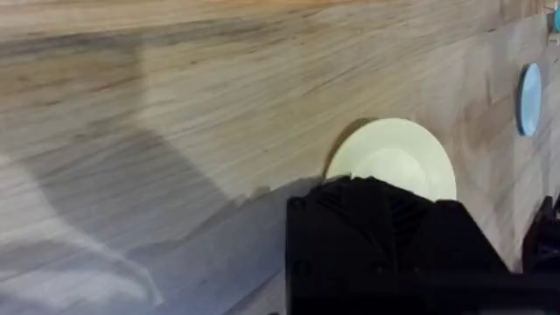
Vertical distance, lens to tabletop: 13.2 centimetres
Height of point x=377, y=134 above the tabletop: 2.8 centimetres
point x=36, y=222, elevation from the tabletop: 0.0 centimetres
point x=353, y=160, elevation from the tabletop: 2.3 centimetres
